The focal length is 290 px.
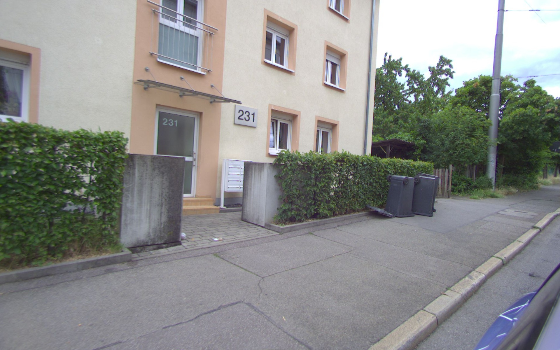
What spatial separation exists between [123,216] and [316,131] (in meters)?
8.17

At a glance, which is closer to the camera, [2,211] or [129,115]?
[2,211]

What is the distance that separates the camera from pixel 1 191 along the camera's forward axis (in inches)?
119

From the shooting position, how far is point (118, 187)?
375 cm

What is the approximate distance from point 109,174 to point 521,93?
19.5 m

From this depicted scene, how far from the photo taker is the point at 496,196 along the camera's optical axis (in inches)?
521

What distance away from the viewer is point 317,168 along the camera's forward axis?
6.28 m

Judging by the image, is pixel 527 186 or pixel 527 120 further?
pixel 527 186

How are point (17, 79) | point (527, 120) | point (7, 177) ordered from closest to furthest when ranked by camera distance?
1. point (7, 177)
2. point (17, 79)
3. point (527, 120)

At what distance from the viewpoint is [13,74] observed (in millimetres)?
5386

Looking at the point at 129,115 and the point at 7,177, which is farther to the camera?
the point at 129,115

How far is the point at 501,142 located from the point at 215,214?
15.7 m

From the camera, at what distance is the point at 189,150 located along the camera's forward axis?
25.7 ft

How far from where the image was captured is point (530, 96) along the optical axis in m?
13.4

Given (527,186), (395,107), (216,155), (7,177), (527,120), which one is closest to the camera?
(7,177)

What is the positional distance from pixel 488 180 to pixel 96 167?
1585cm

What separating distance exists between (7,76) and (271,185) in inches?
206

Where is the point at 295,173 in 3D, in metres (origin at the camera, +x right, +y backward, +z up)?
(0.38, -5.68, -0.04)

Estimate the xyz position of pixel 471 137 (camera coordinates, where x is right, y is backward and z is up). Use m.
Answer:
(9.71, -14.40, 1.62)

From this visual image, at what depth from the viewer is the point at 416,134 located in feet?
51.1

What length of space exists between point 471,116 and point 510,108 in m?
1.74

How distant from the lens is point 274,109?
9.00m

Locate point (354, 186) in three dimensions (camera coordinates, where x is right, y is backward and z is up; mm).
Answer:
(1868, -6903, -348)
